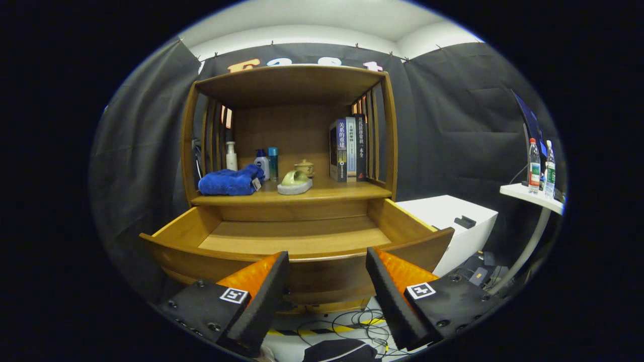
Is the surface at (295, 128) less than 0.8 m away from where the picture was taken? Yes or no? Yes
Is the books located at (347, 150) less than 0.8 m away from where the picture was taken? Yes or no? Yes
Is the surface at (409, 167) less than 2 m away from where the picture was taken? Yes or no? Yes
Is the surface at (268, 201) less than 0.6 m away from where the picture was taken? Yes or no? Yes
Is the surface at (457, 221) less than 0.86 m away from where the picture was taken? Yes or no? Yes
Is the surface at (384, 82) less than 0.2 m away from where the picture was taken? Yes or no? No
